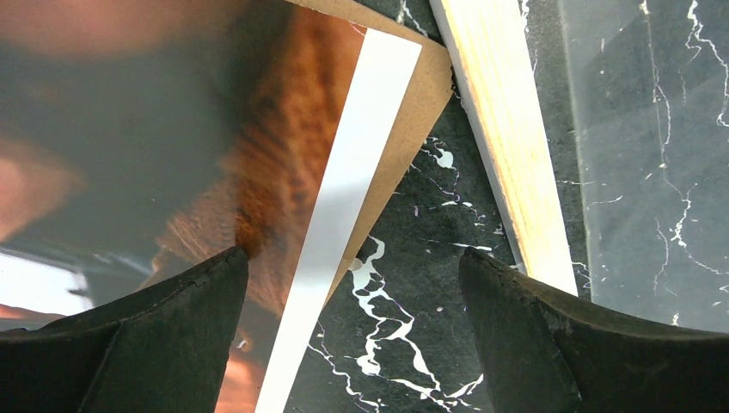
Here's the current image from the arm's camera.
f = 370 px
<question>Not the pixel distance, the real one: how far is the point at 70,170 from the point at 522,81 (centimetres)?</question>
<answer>15 cm</answer>
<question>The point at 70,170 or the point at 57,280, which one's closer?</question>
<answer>the point at 70,170</answer>
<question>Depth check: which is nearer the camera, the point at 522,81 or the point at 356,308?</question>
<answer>the point at 522,81</answer>
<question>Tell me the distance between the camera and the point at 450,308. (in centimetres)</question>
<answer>18 cm</answer>
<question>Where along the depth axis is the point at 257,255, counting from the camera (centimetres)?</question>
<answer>15 cm</answer>
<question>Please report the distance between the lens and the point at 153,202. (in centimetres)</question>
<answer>14 cm</answer>
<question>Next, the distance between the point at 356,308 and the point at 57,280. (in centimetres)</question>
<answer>13 cm</answer>
